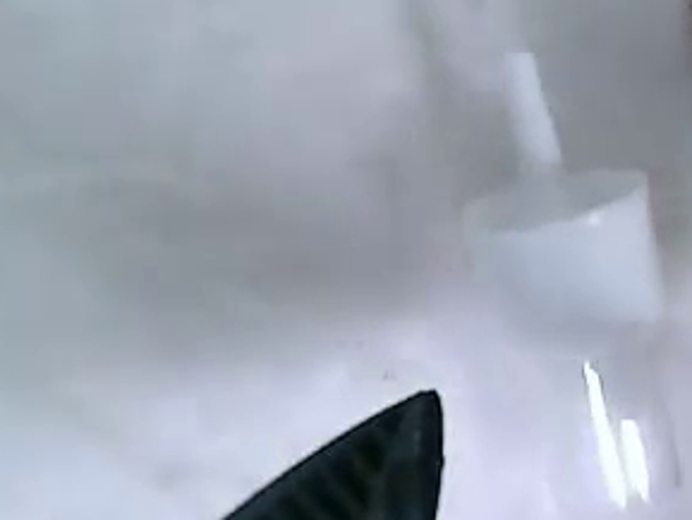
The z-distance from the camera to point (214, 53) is 5.9 inches.
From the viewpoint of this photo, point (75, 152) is 5.8 inches away.
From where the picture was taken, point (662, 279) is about 6.4 inches away.
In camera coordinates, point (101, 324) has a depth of 5.9 inches.
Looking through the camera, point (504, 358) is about 6.3 inches away.
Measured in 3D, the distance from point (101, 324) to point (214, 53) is 1.5 inches.
